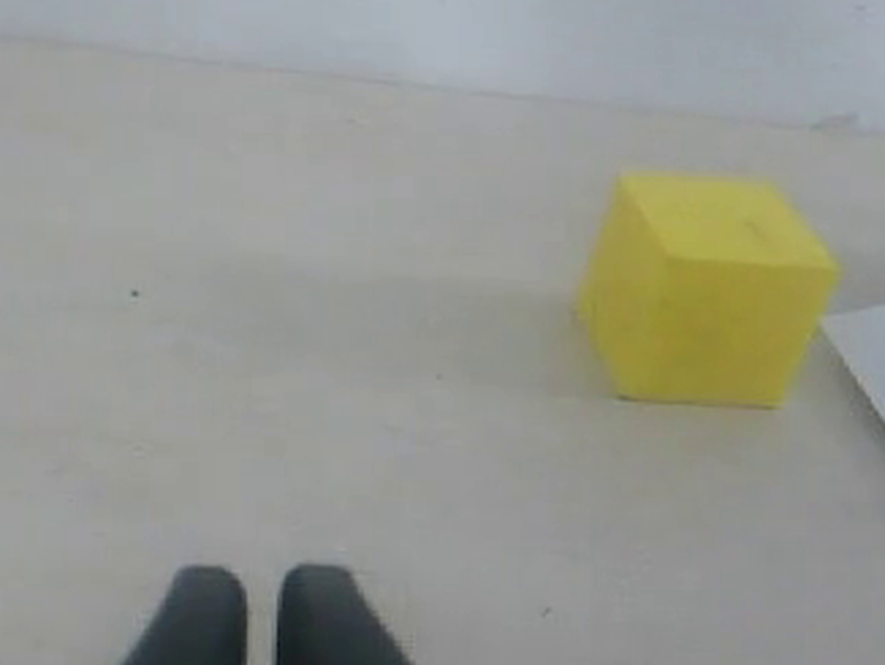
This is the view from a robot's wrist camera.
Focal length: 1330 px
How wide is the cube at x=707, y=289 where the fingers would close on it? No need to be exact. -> I'd estimate 9 centimetres.
